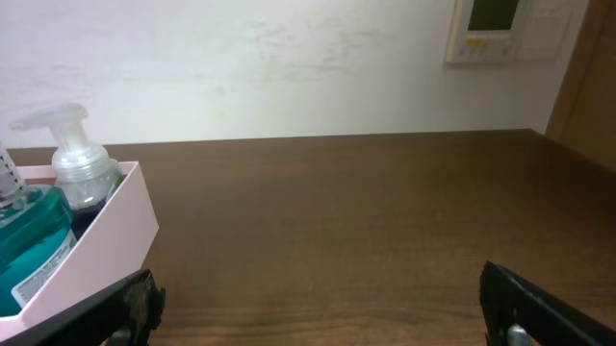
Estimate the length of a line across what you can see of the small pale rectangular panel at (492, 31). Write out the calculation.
Real span ≈ 14.0 cm
Edges: (450, 31), (524, 31)
Span in pixels = 524 - 450 = 74 px
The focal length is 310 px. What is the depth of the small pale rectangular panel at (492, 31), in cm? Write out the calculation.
Depth = focal length × real span / span in pixels = 310 × 14.0 / 74 = 58.6 cm
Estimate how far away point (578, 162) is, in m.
0.537
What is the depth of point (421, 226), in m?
0.385
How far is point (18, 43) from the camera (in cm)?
51.0
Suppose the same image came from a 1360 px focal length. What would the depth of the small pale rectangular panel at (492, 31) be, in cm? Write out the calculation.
Depth = focal length × real span / span in pixels = 1360 × 14.0 / 74 = 257.3 cm
